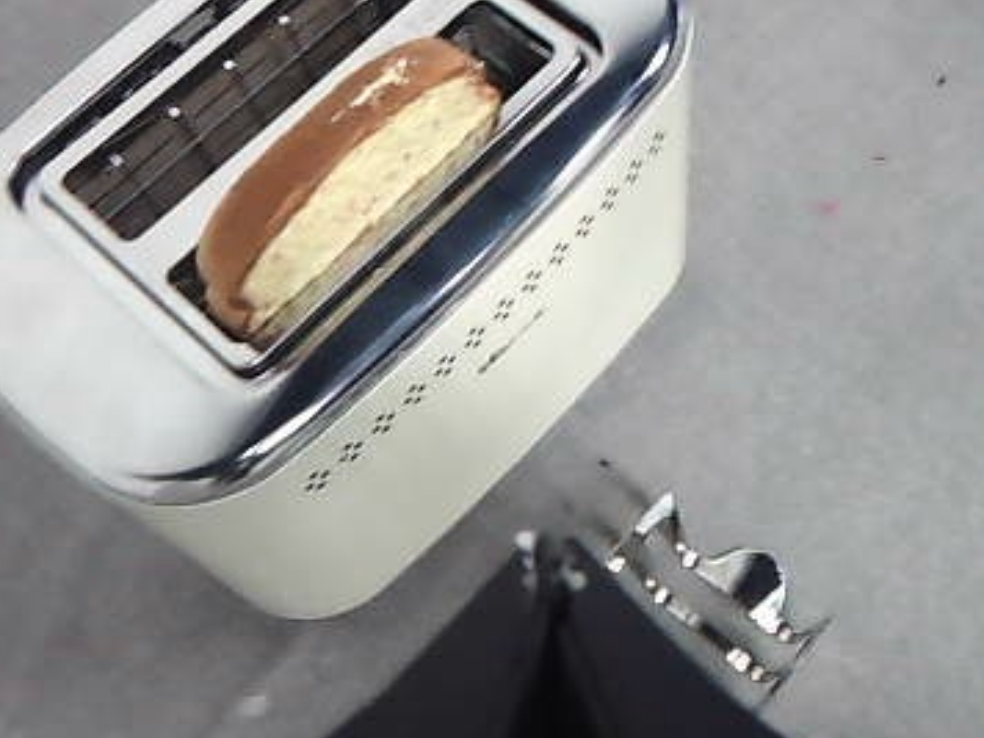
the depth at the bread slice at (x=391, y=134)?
about 14.0 inches

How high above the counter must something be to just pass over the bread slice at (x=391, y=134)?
about 9.0 inches

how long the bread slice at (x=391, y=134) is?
about 4.1 inches

